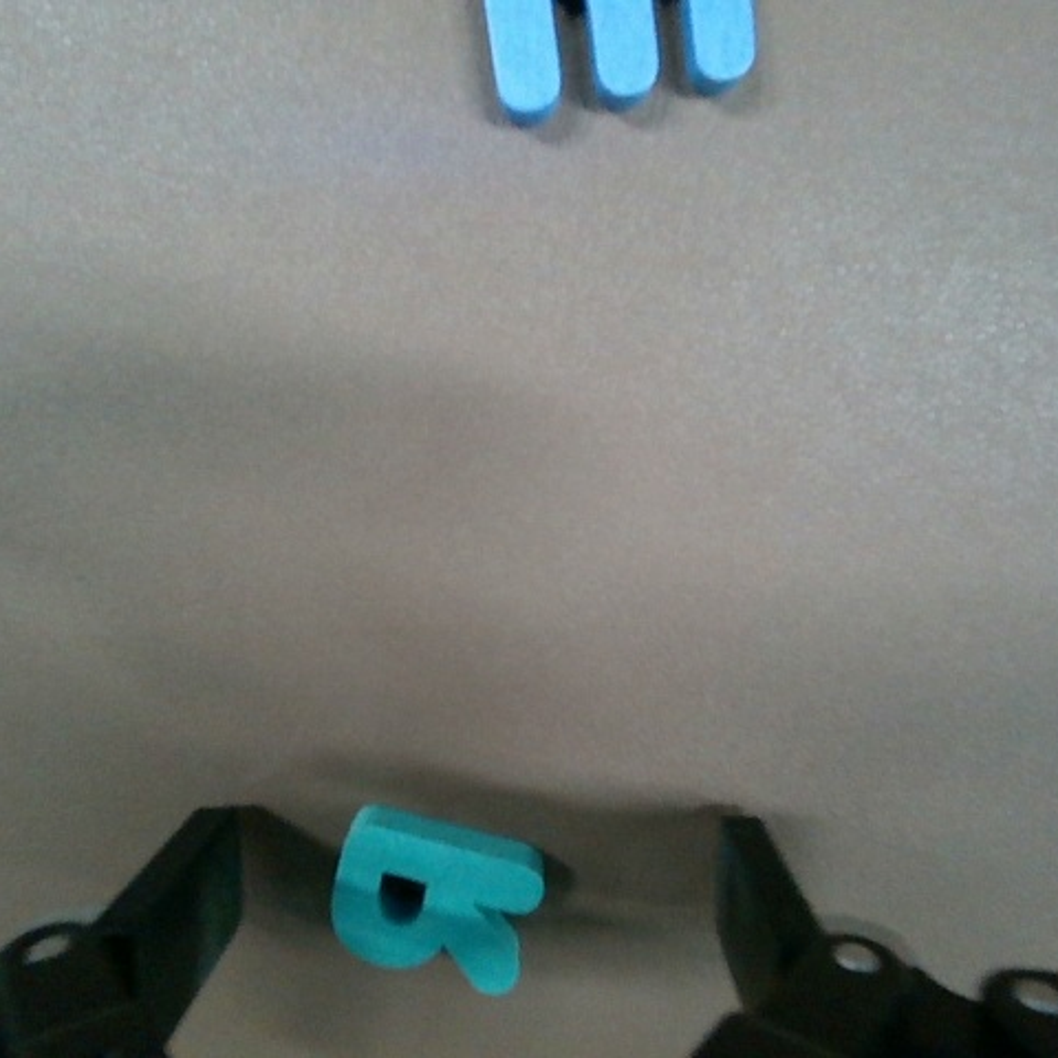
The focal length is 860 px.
1. Find the true width of the blue letter at (426,887).
0.028 m.
2. What is the depth value of the blue letter at (426,887)?
0.138 m.
